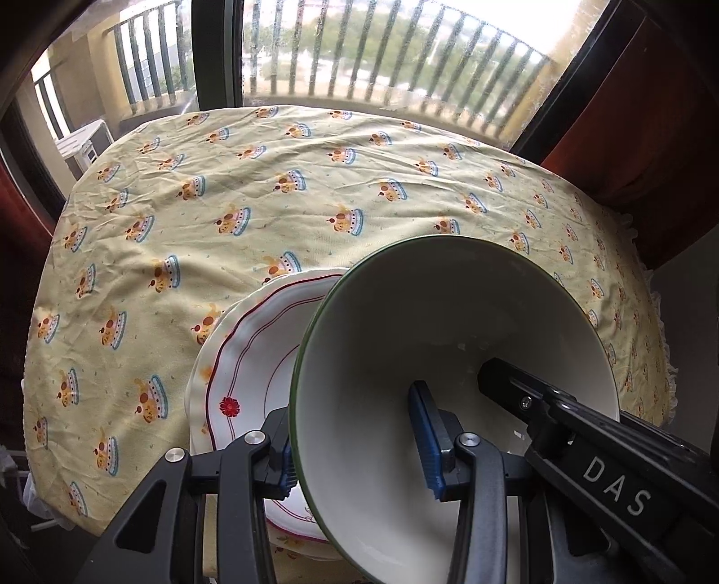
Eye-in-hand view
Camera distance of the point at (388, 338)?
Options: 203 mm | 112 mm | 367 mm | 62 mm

112 mm

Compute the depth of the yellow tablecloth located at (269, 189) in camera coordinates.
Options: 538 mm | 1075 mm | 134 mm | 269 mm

269 mm

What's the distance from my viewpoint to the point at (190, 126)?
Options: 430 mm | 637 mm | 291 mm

291 mm

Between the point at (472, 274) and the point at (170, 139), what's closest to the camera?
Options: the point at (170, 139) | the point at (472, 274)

the point at (472, 274)

